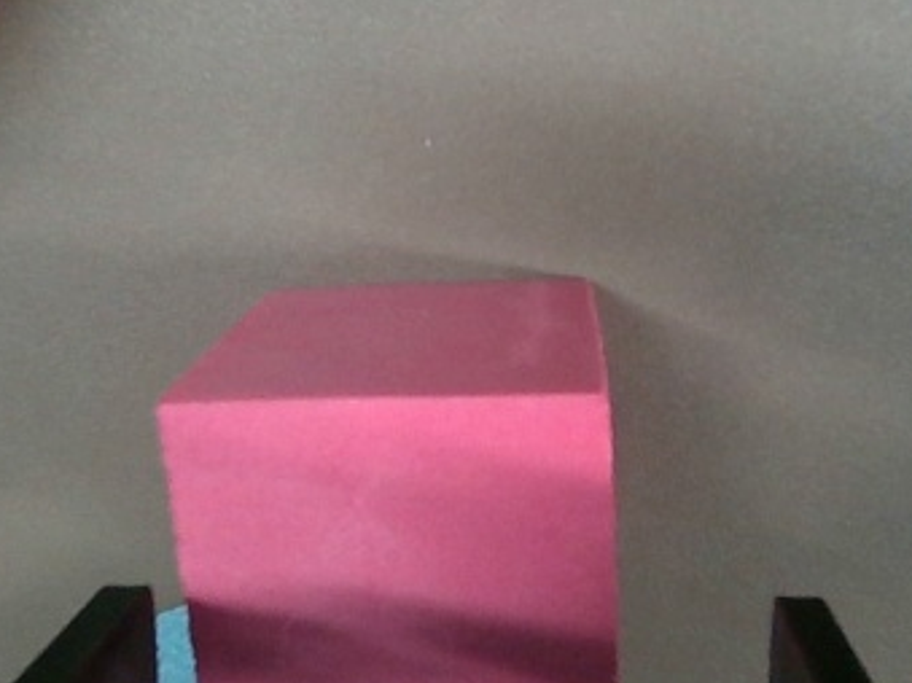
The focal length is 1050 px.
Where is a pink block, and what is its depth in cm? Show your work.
Position in the image: (388, 455)
Edges: (177, 546), (613, 530)
Size in the image = √((613 − 177)² + (546 − 530)²) = 436 px
Actual size ≈ 5.9 cm
Depth = focal length × actual size ÷ size in the image = 1050 × 5.9 ÷ 436 = 14.2 cm
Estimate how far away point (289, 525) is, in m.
0.139
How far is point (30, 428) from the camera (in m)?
0.201
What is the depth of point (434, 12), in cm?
18.2
